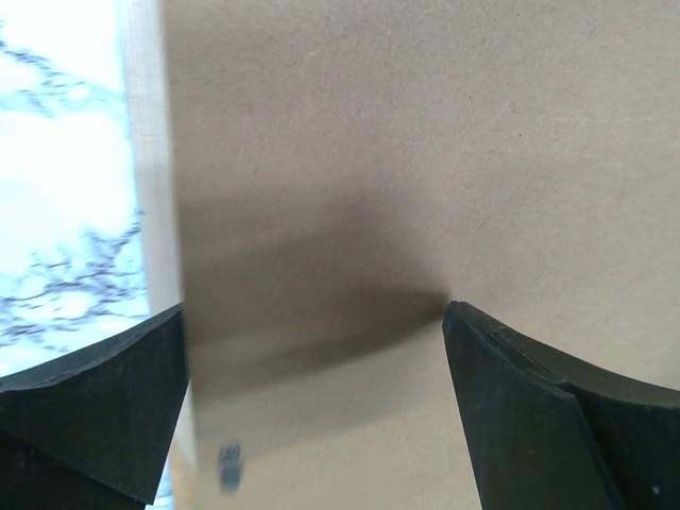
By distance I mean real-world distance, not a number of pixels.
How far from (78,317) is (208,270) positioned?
0.091m

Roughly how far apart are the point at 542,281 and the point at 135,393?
15.3cm

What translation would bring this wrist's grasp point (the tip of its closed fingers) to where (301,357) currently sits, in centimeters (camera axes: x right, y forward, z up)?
(-0.9, 0.7, -1.8)

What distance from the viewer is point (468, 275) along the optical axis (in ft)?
0.524

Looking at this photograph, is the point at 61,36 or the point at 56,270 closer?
the point at 61,36

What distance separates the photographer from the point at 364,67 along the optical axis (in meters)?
0.123

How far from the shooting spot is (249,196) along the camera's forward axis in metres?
0.127

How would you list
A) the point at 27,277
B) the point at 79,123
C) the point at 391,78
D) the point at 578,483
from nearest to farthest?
the point at 578,483 → the point at 391,78 → the point at 79,123 → the point at 27,277

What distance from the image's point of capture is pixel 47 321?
17.8 cm

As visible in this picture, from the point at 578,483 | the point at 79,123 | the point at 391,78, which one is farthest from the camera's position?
the point at 79,123

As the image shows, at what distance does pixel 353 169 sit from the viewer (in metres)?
0.136

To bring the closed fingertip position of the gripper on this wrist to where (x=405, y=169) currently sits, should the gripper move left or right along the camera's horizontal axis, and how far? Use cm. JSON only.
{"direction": "right", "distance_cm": 2.8}

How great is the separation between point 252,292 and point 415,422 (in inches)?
3.91

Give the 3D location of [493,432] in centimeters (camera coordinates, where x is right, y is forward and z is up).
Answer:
(3.8, 10.3, -4.3)

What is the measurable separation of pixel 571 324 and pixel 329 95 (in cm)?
14.5

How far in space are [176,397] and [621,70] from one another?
0.617 feet

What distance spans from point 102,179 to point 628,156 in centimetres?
20.4

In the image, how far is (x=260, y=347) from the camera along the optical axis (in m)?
0.149

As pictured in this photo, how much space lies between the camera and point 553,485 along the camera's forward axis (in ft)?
0.249

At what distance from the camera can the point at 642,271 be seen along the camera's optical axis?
0.186 m

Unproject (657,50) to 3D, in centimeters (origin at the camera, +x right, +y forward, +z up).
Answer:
(11.4, 15.0, 7.6)

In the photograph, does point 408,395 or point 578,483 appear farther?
point 408,395

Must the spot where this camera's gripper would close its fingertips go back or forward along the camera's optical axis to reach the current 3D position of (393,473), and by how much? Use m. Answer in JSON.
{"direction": "forward", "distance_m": 0.047}

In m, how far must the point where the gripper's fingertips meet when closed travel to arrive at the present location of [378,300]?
0.021

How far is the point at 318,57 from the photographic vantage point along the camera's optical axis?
0.385ft

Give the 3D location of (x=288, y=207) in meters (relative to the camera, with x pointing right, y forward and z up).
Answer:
(-0.017, 0.133, 0.017)

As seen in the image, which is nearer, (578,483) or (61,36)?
(578,483)
